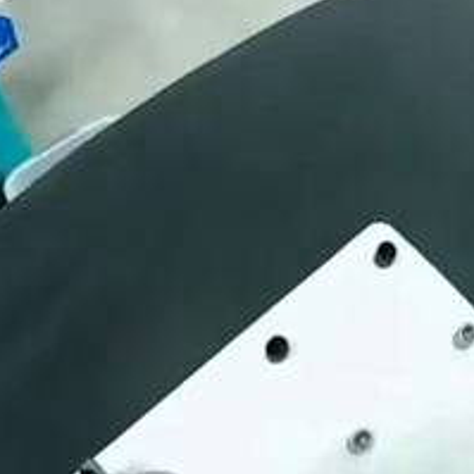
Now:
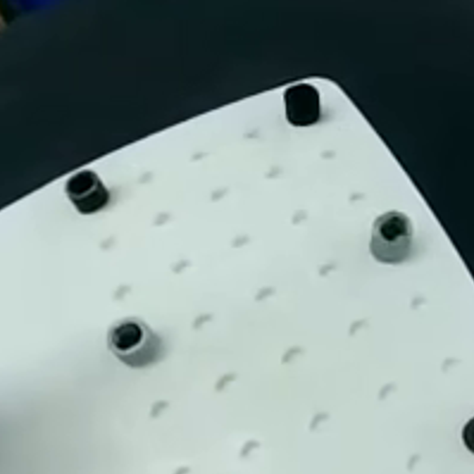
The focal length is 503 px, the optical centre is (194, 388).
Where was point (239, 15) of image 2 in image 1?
[286, 161]
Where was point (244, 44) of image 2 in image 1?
[306, 192]
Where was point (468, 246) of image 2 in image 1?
out of view
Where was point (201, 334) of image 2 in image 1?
[393, 421]
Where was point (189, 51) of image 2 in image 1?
[268, 203]
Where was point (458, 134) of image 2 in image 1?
[467, 241]
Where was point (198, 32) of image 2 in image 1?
[264, 182]
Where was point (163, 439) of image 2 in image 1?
out of view
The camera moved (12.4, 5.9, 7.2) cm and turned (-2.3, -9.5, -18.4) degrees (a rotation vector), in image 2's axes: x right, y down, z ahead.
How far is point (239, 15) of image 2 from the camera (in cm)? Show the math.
Same point in image 1: (286, 161)
Lens distortion: too large to triangulate
Estimated depth ≈ 19.1 cm
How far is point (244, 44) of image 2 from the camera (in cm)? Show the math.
Same point in image 1: (306, 192)
Lens distortion: too large to triangulate
Estimated depth ≈ 18.3 cm
